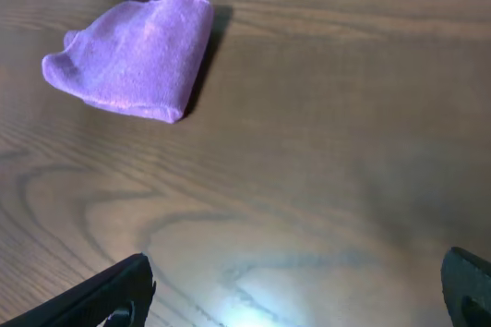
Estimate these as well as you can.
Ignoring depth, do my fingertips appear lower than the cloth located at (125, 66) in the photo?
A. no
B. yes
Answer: B
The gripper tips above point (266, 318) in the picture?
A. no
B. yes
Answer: B
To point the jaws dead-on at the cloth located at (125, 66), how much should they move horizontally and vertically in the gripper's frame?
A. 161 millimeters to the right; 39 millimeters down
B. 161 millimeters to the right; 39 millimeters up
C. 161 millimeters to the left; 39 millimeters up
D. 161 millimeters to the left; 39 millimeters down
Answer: C
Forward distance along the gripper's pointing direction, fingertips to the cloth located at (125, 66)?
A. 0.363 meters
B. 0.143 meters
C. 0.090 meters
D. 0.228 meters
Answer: D
